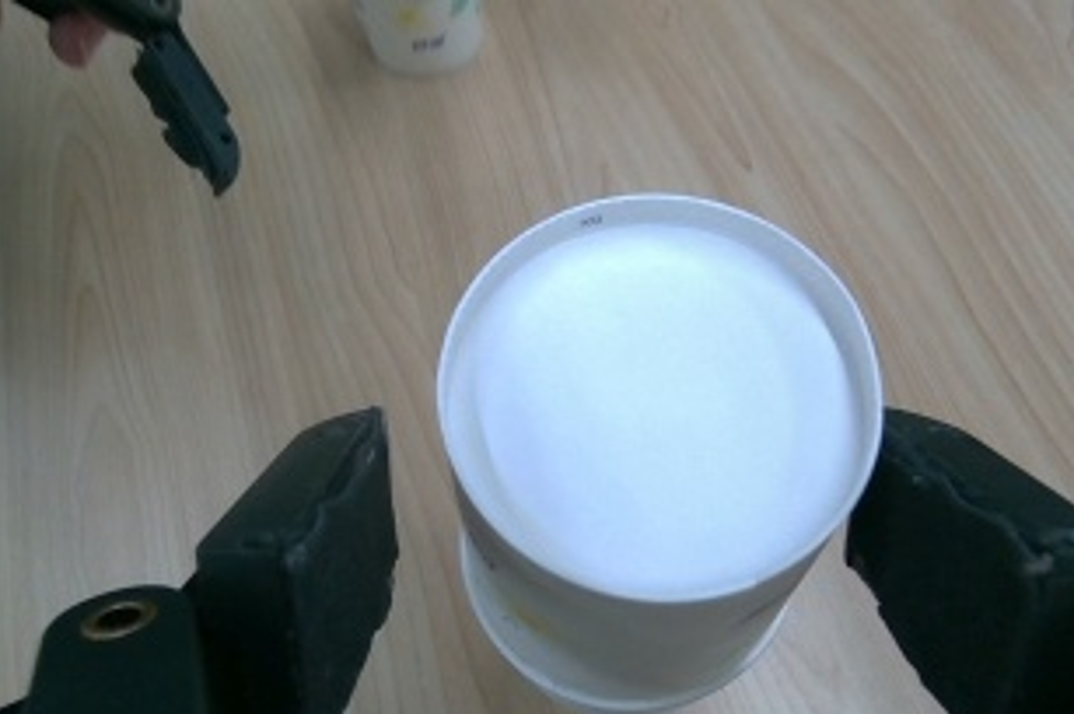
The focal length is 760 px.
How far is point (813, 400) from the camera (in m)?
0.08
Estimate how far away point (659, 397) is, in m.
0.10
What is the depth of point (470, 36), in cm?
34.6
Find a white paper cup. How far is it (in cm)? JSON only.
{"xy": [662, 386], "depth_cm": 10.2}
